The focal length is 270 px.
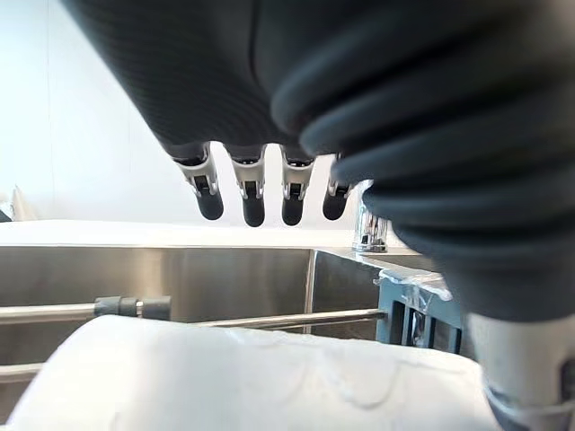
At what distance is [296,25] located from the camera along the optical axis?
4.8cm

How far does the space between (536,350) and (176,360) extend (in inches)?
4.15

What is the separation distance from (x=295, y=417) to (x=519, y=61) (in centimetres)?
10.0

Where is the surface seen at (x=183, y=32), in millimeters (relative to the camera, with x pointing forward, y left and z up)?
(54, 22, 38)

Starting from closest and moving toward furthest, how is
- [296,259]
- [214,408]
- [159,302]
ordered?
[214,408] → [159,302] → [296,259]

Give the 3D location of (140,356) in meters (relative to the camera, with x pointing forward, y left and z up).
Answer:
(0.096, 0.054, -0.046)

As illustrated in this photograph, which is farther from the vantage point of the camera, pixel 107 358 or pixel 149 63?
pixel 107 358

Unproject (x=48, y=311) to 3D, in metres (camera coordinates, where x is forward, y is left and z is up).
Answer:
(0.191, 0.172, -0.061)

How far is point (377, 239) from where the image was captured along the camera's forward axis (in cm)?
43.1

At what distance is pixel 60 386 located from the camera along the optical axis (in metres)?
0.08

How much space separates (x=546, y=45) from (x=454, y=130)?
17 mm

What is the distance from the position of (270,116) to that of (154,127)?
0.04 meters

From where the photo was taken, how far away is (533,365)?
67 mm

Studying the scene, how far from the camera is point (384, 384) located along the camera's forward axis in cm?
8.9

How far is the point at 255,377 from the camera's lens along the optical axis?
9.3 cm

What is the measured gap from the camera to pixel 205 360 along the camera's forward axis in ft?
0.32

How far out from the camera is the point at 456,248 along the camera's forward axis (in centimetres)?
6.0

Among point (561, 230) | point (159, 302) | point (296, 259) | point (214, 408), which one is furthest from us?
point (296, 259)

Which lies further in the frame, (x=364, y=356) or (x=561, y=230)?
(x=364, y=356)

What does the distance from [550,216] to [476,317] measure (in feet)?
0.10

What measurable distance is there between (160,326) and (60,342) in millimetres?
227

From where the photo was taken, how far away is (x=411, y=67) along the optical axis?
0.154ft
